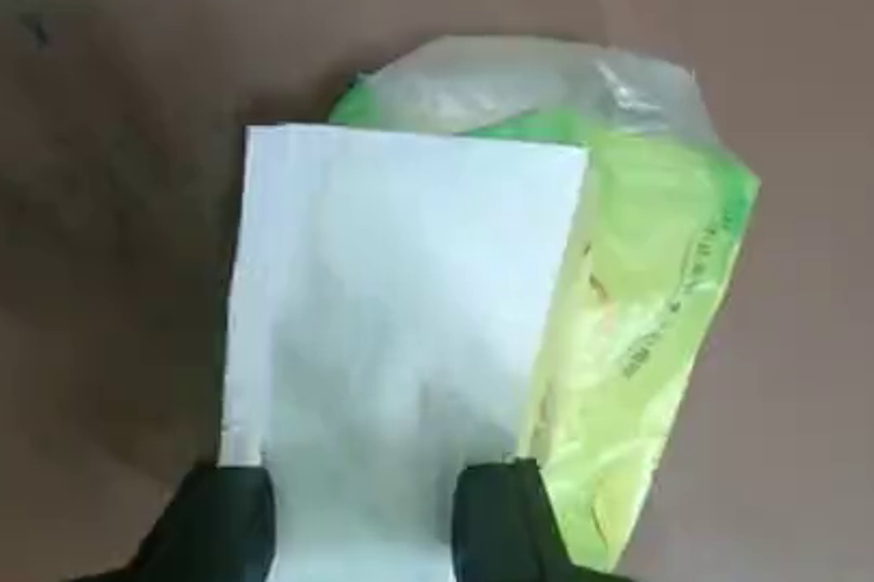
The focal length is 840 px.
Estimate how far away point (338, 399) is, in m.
0.152
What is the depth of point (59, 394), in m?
0.193
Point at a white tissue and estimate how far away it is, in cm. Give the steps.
Location: (399, 254)
Edges: (224, 424), (503, 457)
Span in the image = √((503 - 224)² + (457 - 424)²) = 281 px
Actual span ≈ 5.2 cm
Distance = focal length · actual span / span in the image = 840 · 5.2 / 281 = 15.5 cm
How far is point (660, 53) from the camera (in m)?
0.208
